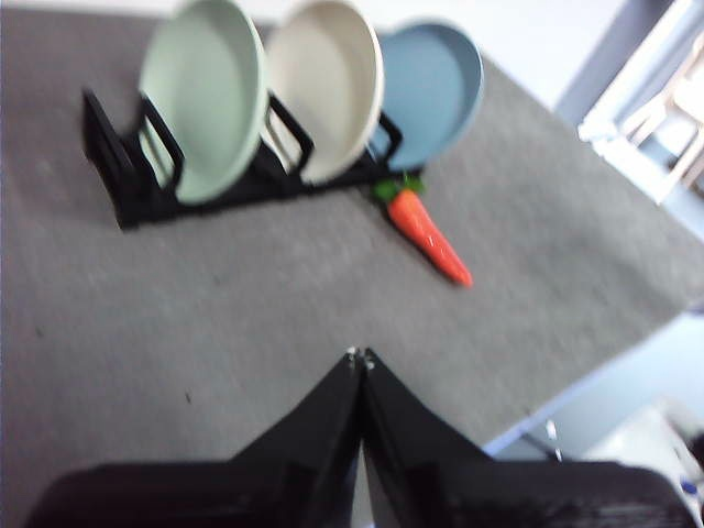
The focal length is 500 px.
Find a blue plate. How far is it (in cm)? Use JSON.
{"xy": [433, 70], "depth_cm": 65.5}
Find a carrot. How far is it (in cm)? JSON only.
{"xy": [409, 215], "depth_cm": 59.1}
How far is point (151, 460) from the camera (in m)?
0.35
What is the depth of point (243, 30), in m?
0.46
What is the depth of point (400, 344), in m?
0.50
